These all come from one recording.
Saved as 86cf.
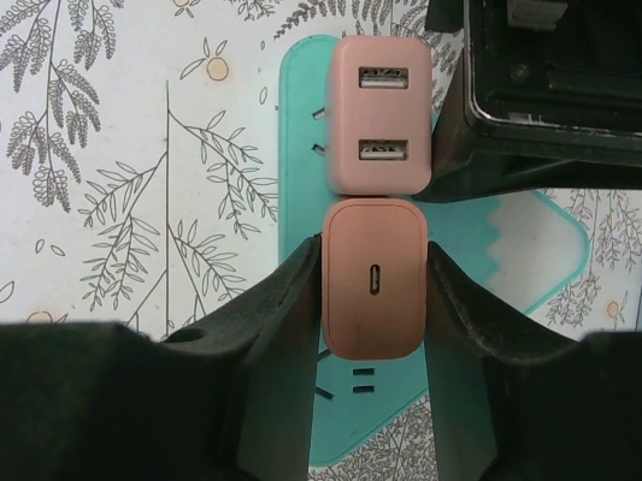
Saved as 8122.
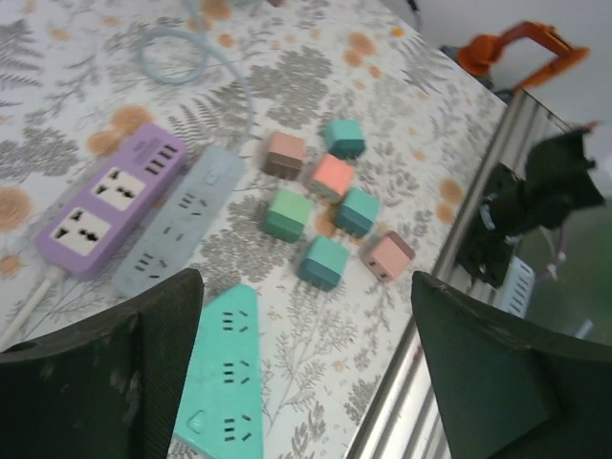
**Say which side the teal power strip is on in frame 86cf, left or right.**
right

